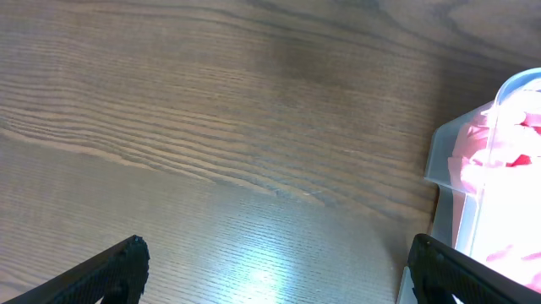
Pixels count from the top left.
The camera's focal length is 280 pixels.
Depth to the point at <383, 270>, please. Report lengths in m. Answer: 0.318 meters
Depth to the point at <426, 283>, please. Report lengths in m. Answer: 0.079 meters
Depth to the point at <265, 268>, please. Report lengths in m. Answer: 0.332 meters
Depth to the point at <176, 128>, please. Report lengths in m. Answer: 0.350 meters
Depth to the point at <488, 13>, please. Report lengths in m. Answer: 0.318 meters
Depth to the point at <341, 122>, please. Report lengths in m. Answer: 0.330 meters
